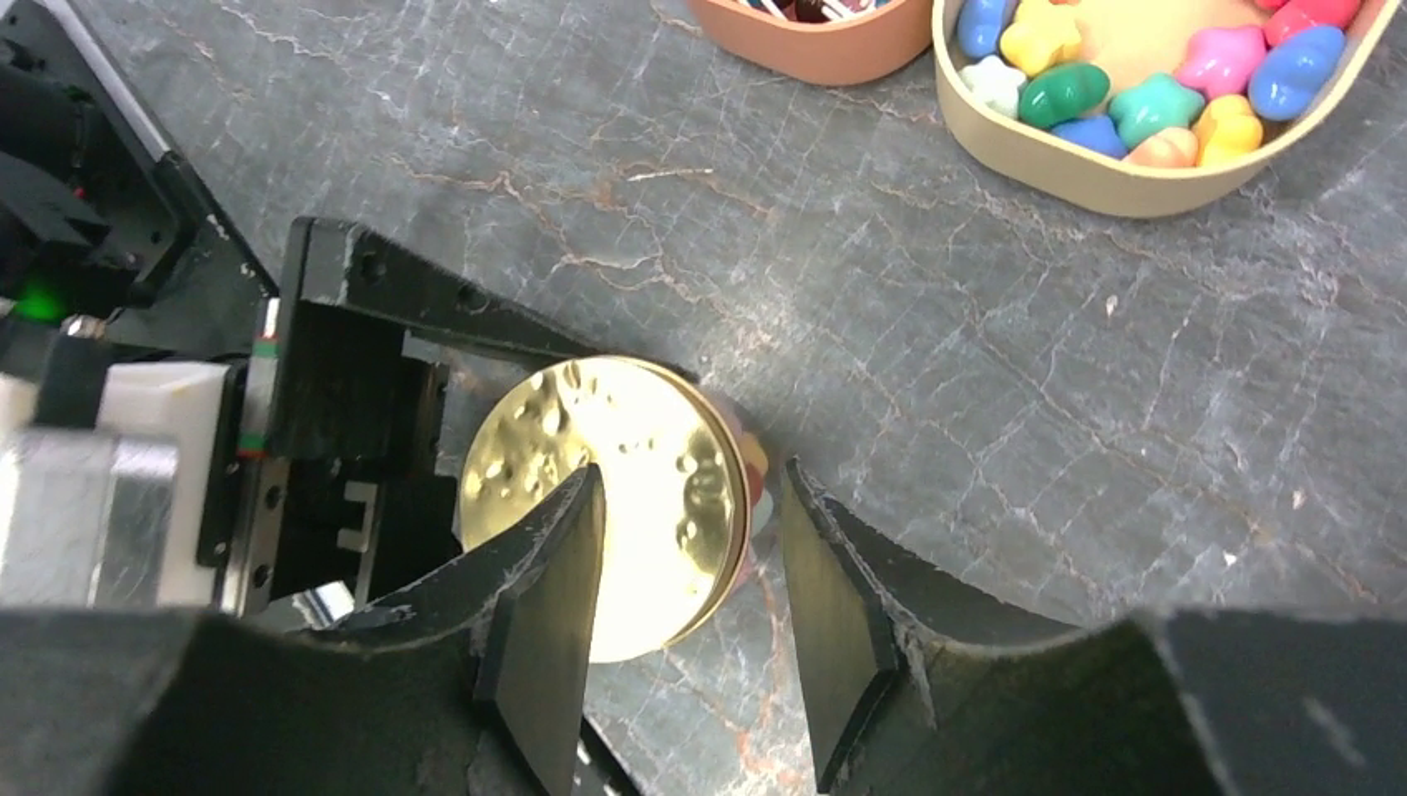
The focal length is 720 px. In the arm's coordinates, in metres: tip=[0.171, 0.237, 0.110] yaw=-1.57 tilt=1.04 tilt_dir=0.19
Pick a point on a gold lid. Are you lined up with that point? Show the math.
Gold lid: at (603, 410)
Going straight down, the gripper lands at: (735, 482)
Error right in the image ≈ -0.036 m
Error up in the image ≈ 0.019 m
Image right, in the arm's axes = (cos(yaw), sin(yaw)) = (cos(-1.57), sin(-1.57)) = (0.001, -1.000)
Image up, in the arm's axes = (-sin(yaw), cos(yaw)) = (1.000, 0.001)
Move = error right * image right + error up * image up = -0.036 * (0.001, -1.000) + 0.019 * (1.000, 0.001) = (0.019, 0.036) m
New position = tip + move = (0.171, 0.237) + (0.019, 0.036) = (0.190, 0.273) m
Distance to move = sqrt(0.019^2 + 0.036^2) = 0.041 m
Lined up (within 0.02 m)? 0.041 >= 0.02, so no
